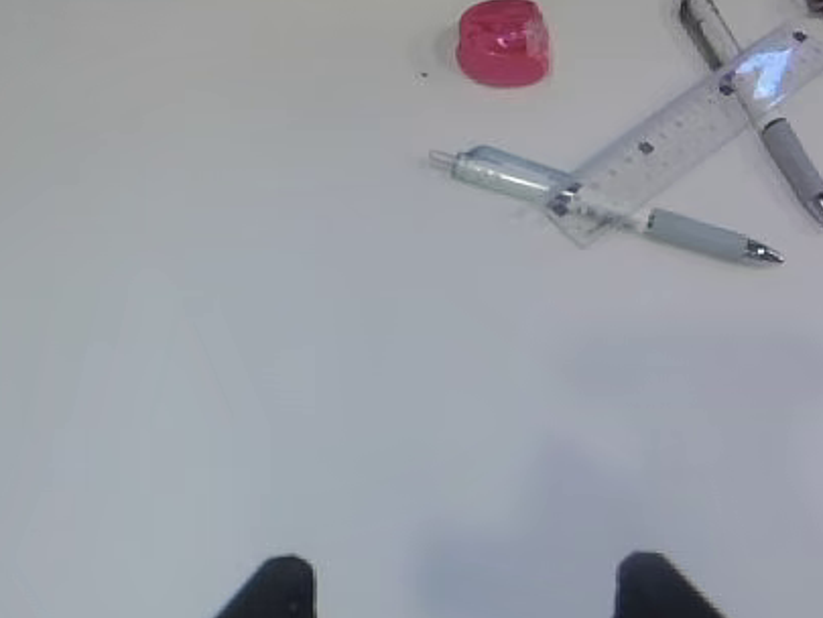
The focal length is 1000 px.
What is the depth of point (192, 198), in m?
0.41
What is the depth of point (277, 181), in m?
0.41
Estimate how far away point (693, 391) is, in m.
0.38
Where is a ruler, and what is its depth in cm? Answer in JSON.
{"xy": [677, 137], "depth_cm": 42.5}
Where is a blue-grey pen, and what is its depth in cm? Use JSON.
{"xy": [700, 15], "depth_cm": 46.1}
